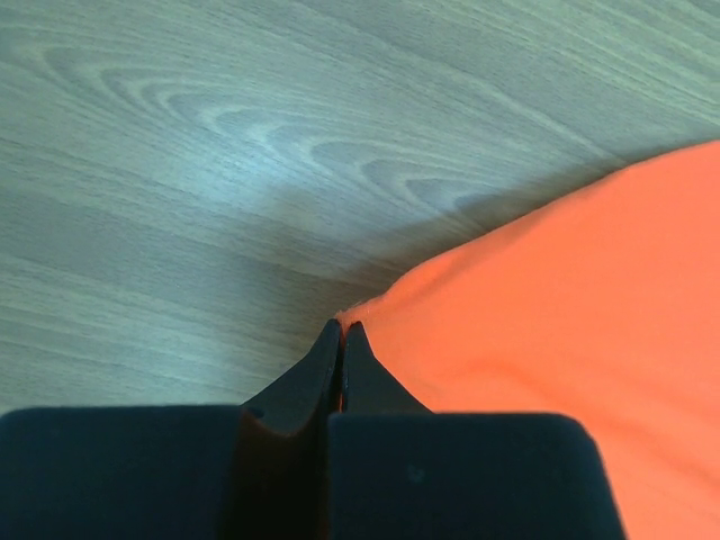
* **the surface at (360,271) depth from viewpoint:** 22.2 centimetres.
* **the surface at (321,108) camera range:** 20.8 centimetres.
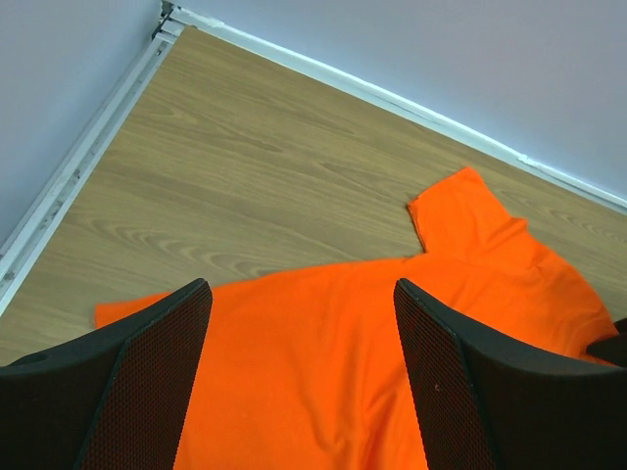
* **the surface at (201,430) depth from viewpoint:** 32.4 centimetres.
* **the surface at (408,382) camera range:** 40.2 centimetres.
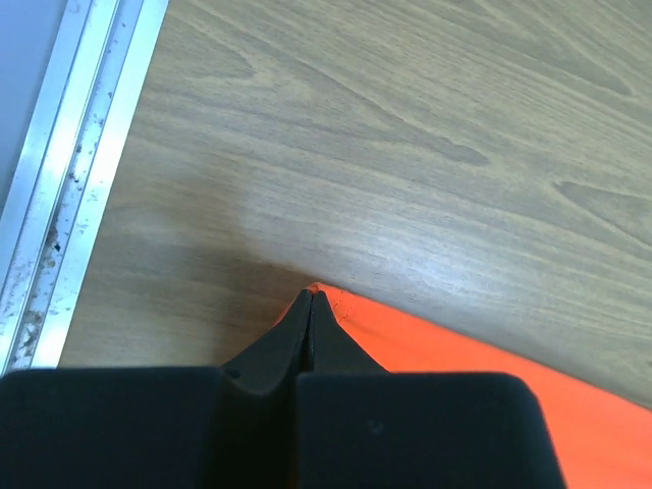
* **the surface at (278,375) depth from viewpoint:** 7.3 centimetres.
* **the surface at (439,15) camera range:** 20.7 centimetres.
